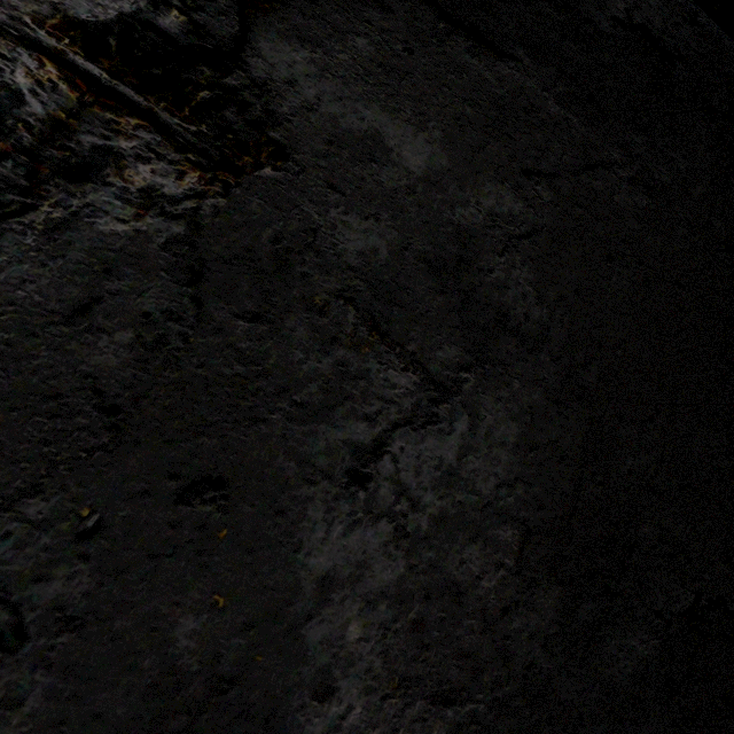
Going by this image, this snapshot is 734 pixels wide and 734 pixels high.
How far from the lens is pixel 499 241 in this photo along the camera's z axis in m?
1.49

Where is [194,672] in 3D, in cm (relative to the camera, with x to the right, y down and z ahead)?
(-42, 75, 90)

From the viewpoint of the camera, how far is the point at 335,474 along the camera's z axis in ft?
3.60

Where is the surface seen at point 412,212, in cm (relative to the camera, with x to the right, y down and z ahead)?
(17, -58, 138)

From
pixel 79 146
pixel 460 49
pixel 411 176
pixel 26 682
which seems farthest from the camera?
pixel 460 49

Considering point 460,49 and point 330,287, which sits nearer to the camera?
point 330,287

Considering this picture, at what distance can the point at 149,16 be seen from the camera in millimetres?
1192

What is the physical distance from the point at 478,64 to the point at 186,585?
226 cm

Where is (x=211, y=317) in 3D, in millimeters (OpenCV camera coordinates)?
(-454, -146, 1072)

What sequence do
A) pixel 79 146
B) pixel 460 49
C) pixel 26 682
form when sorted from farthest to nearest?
pixel 460 49 → pixel 79 146 → pixel 26 682

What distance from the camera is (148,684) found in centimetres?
86

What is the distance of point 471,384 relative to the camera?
4.31ft

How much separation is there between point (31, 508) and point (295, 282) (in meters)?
0.88

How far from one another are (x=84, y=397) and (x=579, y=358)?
1.70 m

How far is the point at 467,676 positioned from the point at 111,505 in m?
1.12

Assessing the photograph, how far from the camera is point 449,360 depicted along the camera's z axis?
1.30 meters

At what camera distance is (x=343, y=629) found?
3.36 feet

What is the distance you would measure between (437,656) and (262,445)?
82cm

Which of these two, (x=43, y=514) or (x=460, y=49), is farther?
(x=460, y=49)

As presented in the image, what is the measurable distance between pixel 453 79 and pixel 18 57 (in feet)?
4.96

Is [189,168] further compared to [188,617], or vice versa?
[189,168]

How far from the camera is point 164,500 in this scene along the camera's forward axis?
946 mm

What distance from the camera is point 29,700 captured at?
0.80 m
